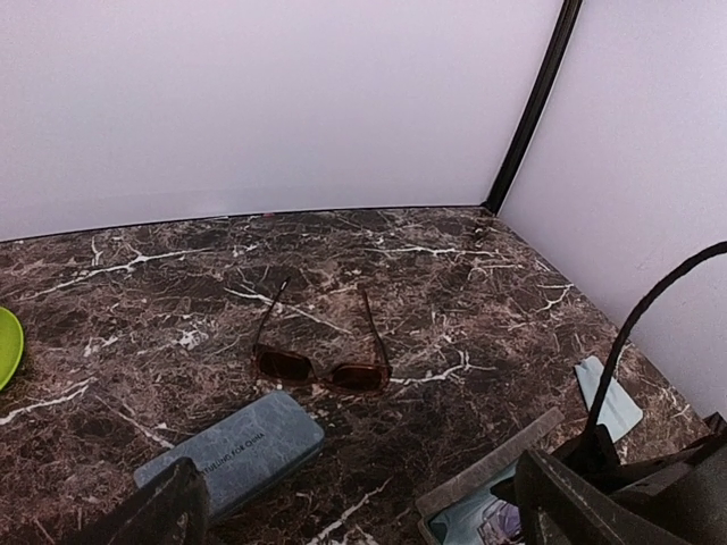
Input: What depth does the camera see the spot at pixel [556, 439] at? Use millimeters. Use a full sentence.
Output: Along the camera's viewing axis, the spot at pixel [556, 439] is 400 mm out.
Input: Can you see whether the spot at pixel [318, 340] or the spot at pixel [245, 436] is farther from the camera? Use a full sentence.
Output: Of the spot at pixel [318, 340] and the spot at pixel [245, 436], the one sitting further away is the spot at pixel [318, 340].
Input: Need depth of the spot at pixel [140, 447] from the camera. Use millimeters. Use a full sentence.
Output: The image puts the spot at pixel [140, 447] at a depth of 289 mm.
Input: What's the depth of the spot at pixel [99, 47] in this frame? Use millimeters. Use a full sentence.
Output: The camera depth at the spot at pixel [99, 47] is 373 mm.
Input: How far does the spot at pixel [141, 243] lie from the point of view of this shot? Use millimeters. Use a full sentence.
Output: The z-distance from the camera to the spot at pixel [141, 243] is 506 mm.
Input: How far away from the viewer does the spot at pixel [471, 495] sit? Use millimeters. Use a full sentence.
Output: The spot at pixel [471, 495] is at a depth of 304 mm.
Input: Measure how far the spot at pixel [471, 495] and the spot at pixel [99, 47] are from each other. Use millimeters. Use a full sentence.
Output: Measured point to point, the spot at pixel [471, 495] and the spot at pixel [99, 47] are 667 mm apart.
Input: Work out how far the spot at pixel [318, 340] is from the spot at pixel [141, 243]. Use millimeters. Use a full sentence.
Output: Measured in 3D, the distance from the spot at pixel [318, 340] to the spot at pixel [141, 243] is 297 mm.
